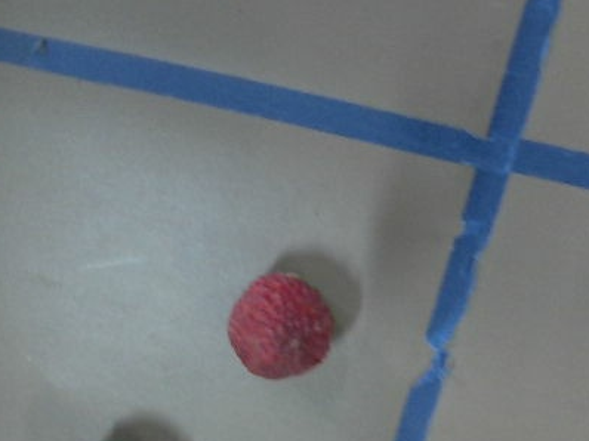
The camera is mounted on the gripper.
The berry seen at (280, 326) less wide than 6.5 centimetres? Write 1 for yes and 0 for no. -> 1
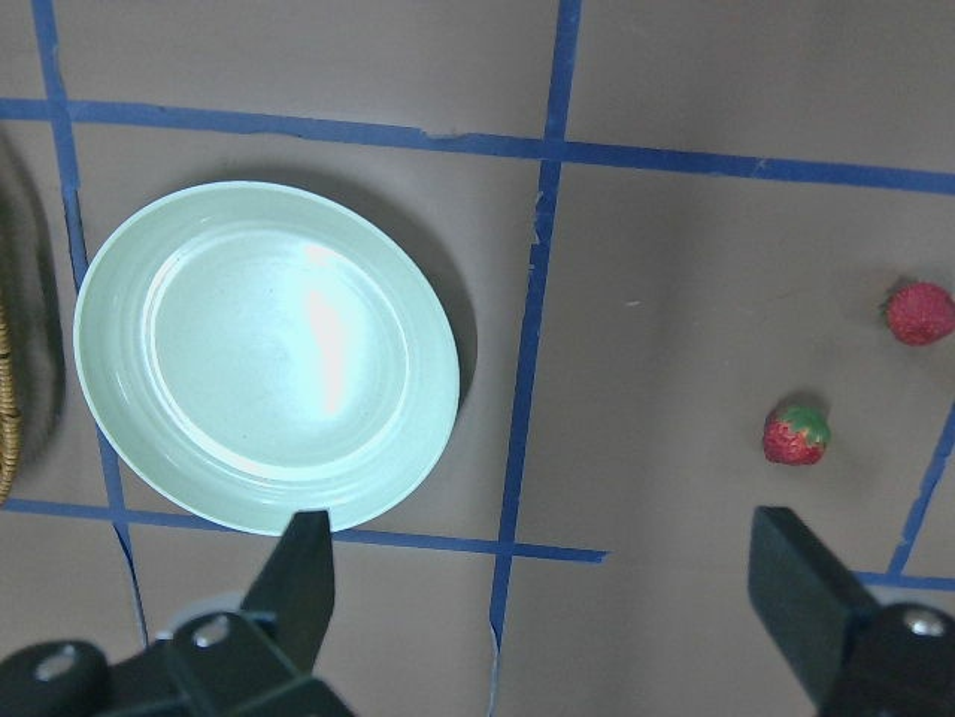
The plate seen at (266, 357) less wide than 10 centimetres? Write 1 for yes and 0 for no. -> 0
